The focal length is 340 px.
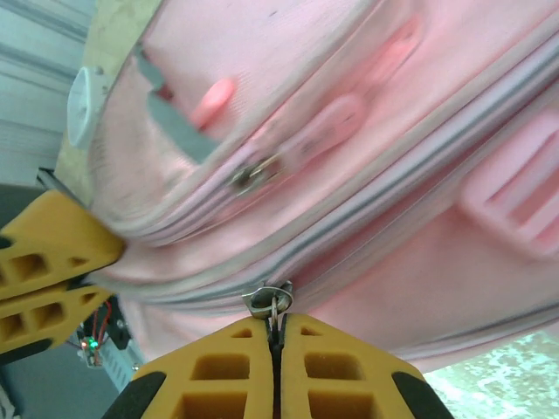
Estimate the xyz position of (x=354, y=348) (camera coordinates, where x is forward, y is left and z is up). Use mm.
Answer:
(72, -15, -30)

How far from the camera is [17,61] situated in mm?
543

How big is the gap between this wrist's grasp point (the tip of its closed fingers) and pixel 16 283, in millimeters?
92

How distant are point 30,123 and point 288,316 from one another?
26.90 inches

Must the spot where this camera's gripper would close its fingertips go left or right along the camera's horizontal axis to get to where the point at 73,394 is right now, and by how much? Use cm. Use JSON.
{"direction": "left", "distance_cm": 29.4}

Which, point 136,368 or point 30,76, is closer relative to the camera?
point 136,368

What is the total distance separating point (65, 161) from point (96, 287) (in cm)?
52.7

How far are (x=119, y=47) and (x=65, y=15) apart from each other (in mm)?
185

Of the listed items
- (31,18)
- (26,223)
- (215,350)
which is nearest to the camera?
(215,350)

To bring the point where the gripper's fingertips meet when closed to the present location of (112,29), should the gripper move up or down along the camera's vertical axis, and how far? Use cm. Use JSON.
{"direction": "up", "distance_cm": 29.5}

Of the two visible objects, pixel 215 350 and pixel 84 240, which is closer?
pixel 215 350

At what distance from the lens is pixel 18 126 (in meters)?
0.574

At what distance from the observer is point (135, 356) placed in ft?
1.284

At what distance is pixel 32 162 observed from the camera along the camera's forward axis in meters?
0.608

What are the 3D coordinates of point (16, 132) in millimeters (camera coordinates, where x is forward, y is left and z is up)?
(574, 451, 130)

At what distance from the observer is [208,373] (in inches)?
2.81

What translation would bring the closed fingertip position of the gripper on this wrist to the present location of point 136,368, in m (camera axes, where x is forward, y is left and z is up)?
(0.286, 0.163, -0.144)

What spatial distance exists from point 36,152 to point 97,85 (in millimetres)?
296

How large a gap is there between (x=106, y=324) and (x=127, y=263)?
34.4cm

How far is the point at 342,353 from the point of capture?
0.071 meters

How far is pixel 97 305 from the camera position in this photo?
5.18 inches

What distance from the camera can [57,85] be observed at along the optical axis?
590 millimetres

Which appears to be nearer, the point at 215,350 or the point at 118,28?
the point at 215,350

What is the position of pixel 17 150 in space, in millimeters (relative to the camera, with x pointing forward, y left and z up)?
(584, 455, 100)

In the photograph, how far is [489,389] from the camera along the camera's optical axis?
0.181 m

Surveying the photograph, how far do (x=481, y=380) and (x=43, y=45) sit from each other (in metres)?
0.722

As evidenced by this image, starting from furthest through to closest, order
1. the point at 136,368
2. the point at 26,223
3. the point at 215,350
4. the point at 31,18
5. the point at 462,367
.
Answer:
the point at 31,18, the point at 136,368, the point at 462,367, the point at 26,223, the point at 215,350
